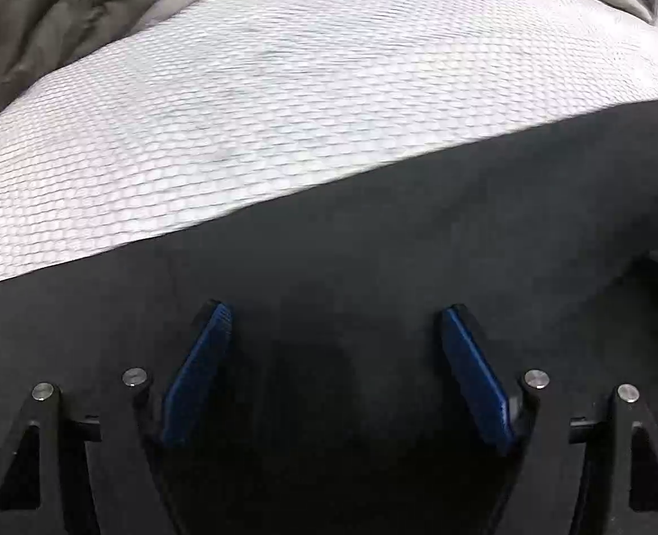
| the surface at (82,15) distance from lens | 257mm |
| camera depth of the surface at (283,440) | 124mm |
| depth at the surface at (101,315) | 141mm |
| distance between the surface at (562,254) and the surface at (82,15) | 530mm |
| closer one (the surface at (354,491), the surface at (585,351)) | The surface at (354,491) |
